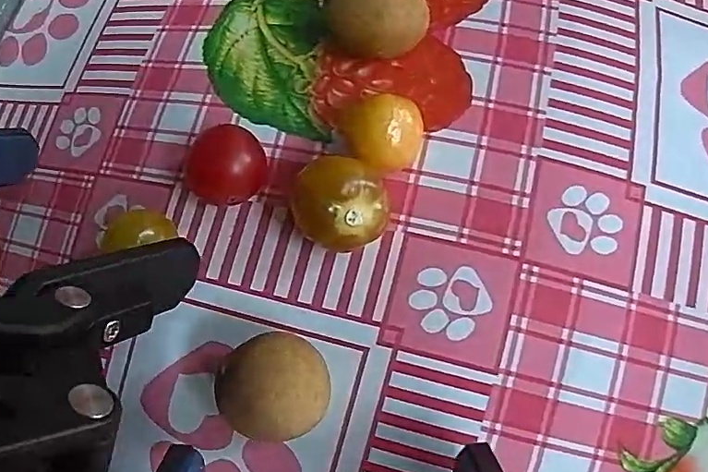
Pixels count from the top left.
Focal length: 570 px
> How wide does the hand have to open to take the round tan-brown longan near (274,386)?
Around 1.1 in.
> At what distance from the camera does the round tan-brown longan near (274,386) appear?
Around 4.7 in.
